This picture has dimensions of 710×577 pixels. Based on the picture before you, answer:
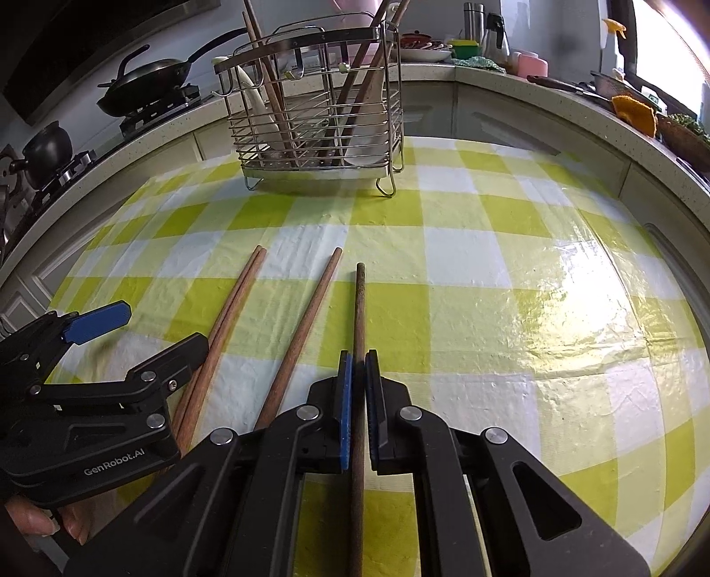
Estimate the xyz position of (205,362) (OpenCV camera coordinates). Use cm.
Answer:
(-8.7, 4.0, 13.7)

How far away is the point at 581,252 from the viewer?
171mm

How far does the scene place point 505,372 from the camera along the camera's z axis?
12.2 centimetres

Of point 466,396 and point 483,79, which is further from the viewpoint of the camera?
point 483,79

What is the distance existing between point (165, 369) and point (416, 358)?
0.123m

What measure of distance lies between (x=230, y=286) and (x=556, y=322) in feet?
0.716

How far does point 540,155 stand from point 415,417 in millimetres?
416

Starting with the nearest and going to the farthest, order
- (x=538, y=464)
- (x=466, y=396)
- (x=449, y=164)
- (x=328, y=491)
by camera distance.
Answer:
(x=538, y=464), (x=328, y=491), (x=466, y=396), (x=449, y=164)

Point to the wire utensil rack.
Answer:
(317, 129)

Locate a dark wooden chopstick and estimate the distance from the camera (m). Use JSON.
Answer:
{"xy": [359, 306], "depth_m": 0.155}

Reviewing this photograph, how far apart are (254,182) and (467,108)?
1.768 ft

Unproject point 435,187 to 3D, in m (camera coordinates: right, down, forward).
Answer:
(0.073, -0.099, 0.237)

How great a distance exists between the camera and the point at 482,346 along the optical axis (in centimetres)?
13.3

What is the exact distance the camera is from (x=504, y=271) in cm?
16.5

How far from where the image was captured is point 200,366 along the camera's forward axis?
13.5 centimetres

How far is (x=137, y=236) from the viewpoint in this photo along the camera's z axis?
25.6 cm

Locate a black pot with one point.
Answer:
(45,150)

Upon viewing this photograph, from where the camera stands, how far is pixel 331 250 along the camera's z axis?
19.1cm

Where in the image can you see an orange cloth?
[634,113]

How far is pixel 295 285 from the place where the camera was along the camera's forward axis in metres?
0.173

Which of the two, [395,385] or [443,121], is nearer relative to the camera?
[395,385]
